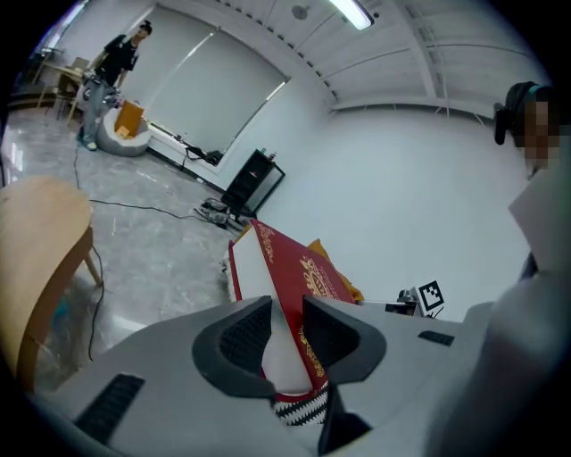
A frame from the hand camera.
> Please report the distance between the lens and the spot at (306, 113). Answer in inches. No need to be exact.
81 inches from the camera.
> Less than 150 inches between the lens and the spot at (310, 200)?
Yes
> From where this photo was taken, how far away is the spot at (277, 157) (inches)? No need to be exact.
Roughly 92 inches.
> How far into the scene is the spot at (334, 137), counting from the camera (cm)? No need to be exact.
Maybe 186 centimeters.
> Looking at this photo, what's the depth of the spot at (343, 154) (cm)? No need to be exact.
Roughly 156 centimeters from the viewpoint.
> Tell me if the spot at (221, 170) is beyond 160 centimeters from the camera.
Yes
